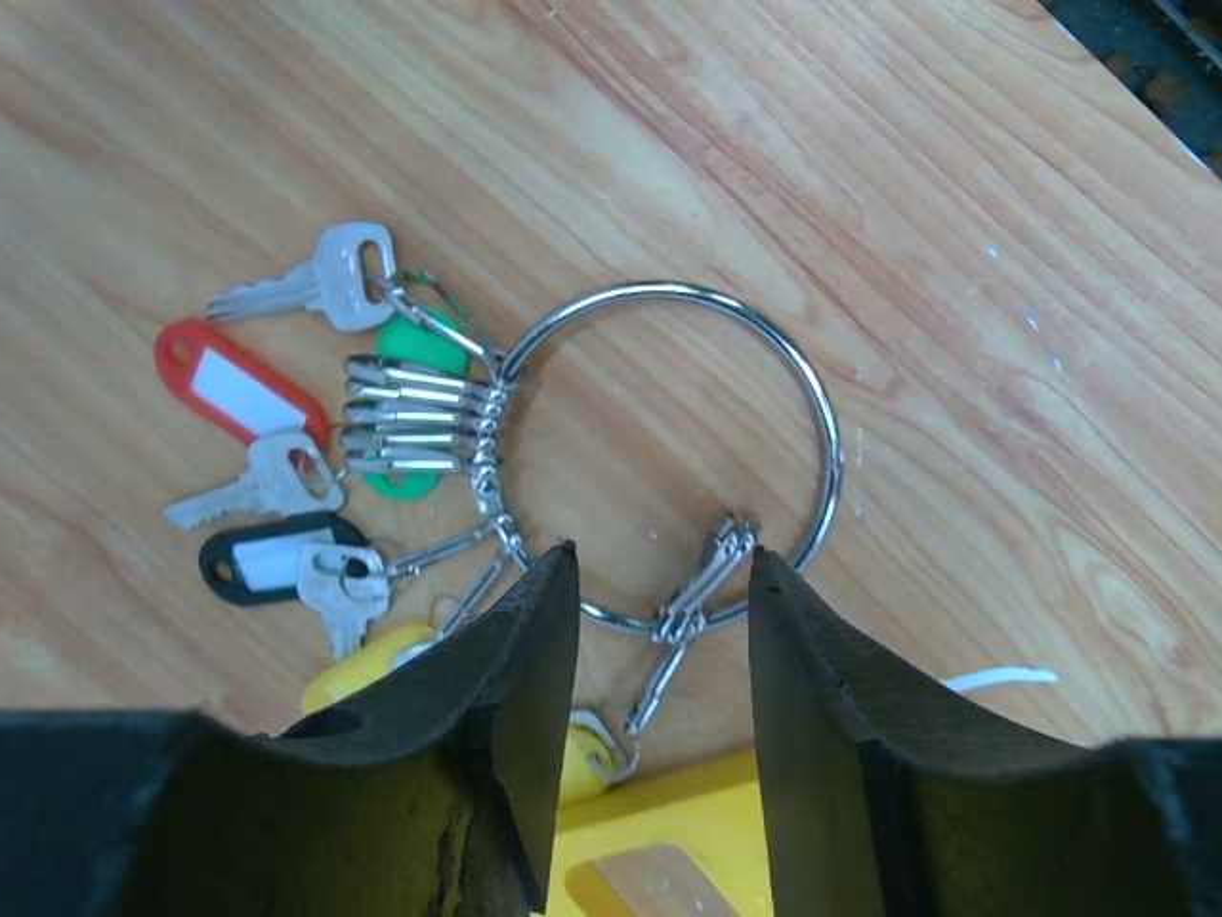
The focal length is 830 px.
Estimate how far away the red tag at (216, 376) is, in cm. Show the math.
Real size ≈ 3.9 cm
Edge pixels: (159, 335), (288, 429)
Size in the image = √((288 − 159)² + (429 − 335)²) = 160 px
Depth = focal length × real size ÷ size in the image = 830 × 3.9 ÷ 160 = 20.2 cm
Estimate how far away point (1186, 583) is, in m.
0.19
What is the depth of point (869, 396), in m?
0.18
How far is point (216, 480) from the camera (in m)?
0.21
